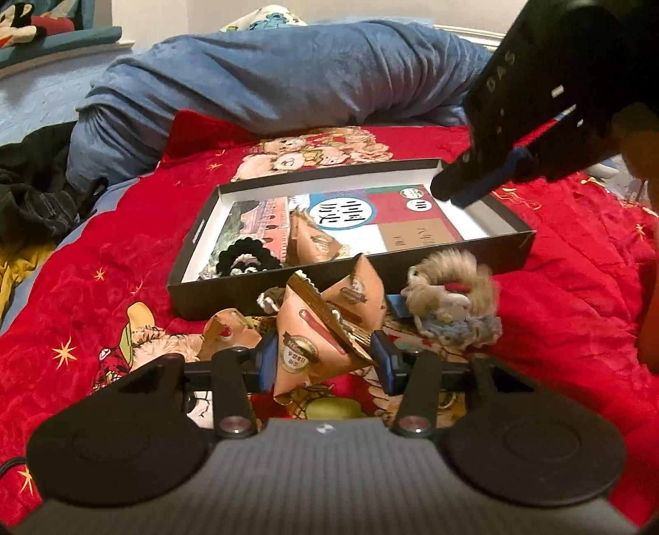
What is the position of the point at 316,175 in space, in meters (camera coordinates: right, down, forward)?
(-0.012, -0.115, 0.401)

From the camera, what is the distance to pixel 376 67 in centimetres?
59.6

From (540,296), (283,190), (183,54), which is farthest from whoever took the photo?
(183,54)

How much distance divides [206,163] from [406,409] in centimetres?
60.3

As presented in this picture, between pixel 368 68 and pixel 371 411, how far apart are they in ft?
2.25

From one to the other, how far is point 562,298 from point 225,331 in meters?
0.28

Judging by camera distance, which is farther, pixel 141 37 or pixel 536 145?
pixel 141 37

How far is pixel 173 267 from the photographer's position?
0.24 metres

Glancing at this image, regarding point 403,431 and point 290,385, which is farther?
point 290,385

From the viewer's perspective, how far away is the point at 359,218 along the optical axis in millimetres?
344

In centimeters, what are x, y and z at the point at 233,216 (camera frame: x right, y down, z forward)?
(-11.8, -5.8, 37.7)

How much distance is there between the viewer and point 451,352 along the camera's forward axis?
177 millimetres

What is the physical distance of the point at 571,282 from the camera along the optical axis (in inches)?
8.91

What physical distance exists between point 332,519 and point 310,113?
0.72 m

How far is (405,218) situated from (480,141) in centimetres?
22.2

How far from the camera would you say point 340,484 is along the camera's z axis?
0.143 ft

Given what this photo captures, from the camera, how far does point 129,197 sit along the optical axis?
471 millimetres

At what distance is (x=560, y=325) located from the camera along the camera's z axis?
19.2cm

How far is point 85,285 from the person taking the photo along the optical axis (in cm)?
26.9

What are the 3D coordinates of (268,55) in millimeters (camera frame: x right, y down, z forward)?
(-126, -456, 558)

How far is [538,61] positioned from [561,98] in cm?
2.4

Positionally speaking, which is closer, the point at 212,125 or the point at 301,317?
the point at 301,317

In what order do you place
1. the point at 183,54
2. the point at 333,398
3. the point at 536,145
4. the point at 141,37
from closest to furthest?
1. the point at 536,145
2. the point at 333,398
3. the point at 183,54
4. the point at 141,37
